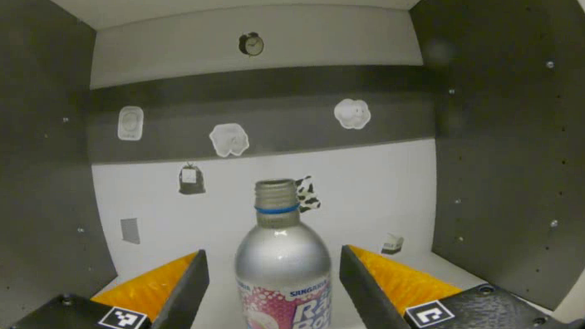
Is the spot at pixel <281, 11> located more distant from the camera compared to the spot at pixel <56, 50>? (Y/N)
Y
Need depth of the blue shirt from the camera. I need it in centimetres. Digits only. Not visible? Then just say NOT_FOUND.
NOT_FOUND
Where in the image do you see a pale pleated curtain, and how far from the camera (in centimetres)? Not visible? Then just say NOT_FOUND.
NOT_FOUND
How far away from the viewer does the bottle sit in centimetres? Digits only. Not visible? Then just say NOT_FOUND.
13.8
